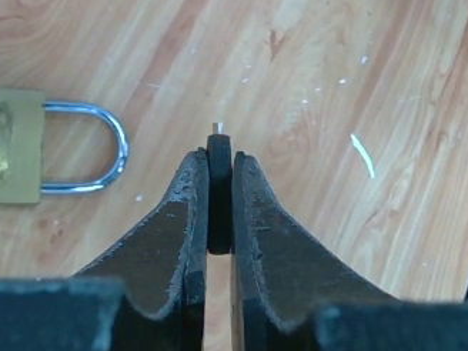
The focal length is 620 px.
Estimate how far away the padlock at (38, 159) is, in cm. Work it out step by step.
Actual span ≈ 6.3 cm
Edges: (35, 203), (43, 94)
Apparent span = √((43 − 35)² + (203 − 94)²) = 109 px
Depth = focal length × actual span / apparent span = 620 × 6.3 / 109 = 35.8 cm
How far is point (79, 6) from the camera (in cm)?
40.0
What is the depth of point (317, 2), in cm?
45.8
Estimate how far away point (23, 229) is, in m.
0.36
